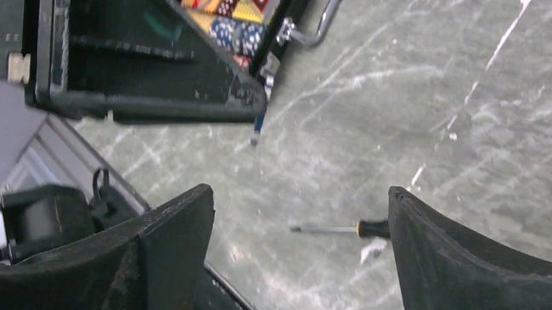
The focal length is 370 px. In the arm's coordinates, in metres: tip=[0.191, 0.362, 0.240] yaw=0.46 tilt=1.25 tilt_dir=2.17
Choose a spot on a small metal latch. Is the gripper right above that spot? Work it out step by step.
Small metal latch: pixel (19, 62)
Going straight down, the gripper lands at: (401, 244)
Error right in the image ≈ -0.078 m
Error up in the image ≈ 0.040 m
Image right, in the arm's axes = (cos(yaw), sin(yaw)) = (cos(0.46), sin(0.46)) = (0.896, 0.444)
Image up, in the arm's axes = (-sin(yaw), cos(yaw)) = (-0.444, 0.896)
Move = error right · image right + error up · image up = -0.078 · (0.896, 0.444) + 0.040 · (-0.444, 0.896) = (-0.088, 0.001) m
Goal = tip + move = (0.191, 0.362) + (-0.088, 0.001) = (0.103, 0.363) m
Distance to move = √((-0.088)² + 0.001²) = 0.088 m
Lined up (within 0.02 m)? 0.088 ≥ 0.02, so no
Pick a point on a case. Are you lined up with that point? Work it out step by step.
Case: pixel (132, 52)
Going straight down, the gripper lands at: (401, 244)
Error right in the image ≈ -0.057 m
Error up in the image ≈ 0.055 m
Image right, in the arm's axes = (cos(yaw), sin(yaw)) = (cos(0.46), sin(0.46)) = (0.896, 0.444)
Image up, in the arm's axes = (-sin(yaw), cos(yaw)) = (-0.444, 0.896)
Move = error right · image right + error up · image up = -0.057 · (0.896, 0.444) + 0.055 · (-0.444, 0.896) = (-0.075, 0.024) m
Goal = tip + move = (0.191, 0.362) + (-0.075, 0.024) = (0.116, 0.386) m
Distance to move = √((-0.075)² + 0.024²) = 0.079 m
Lined up (within 0.02 m)? 0.079 ≥ 0.02, so no
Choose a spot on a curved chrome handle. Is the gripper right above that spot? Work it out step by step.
Curved chrome handle: pixel (312, 41)
Going straight down, the gripper lands at: (401, 244)
Error right in the image ≈ -0.081 m
Error up in the image ≈ 0.237 m
Image right, in the arm's axes = (cos(yaw), sin(yaw)) = (cos(0.46), sin(0.46)) = (0.896, 0.444)
Image up, in the arm's axes = (-sin(yaw), cos(yaw)) = (-0.444, 0.896)
Move = error right · image right + error up · image up = -0.081 · (0.896, 0.444) + 0.237 · (-0.444, 0.896) = (-0.178, 0.176) m
Goal = tip + move = (0.191, 0.362) + (-0.178, 0.176) = (0.013, 0.538) m
Distance to move = √((-0.178)² + 0.176²) = 0.250 m
Lined up (within 0.02 m)? 0.250 ≥ 0.02, so no
